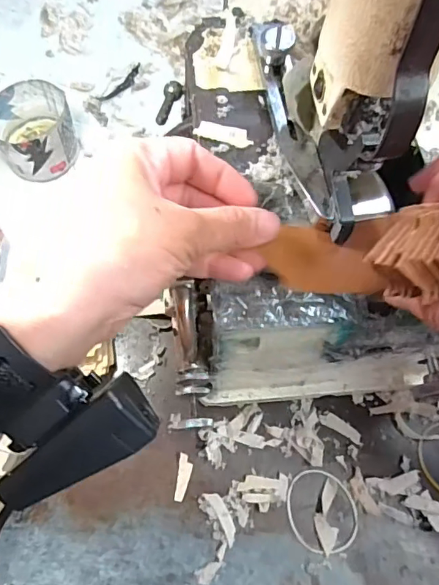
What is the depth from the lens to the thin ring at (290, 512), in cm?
34.0
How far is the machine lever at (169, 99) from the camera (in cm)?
34.3
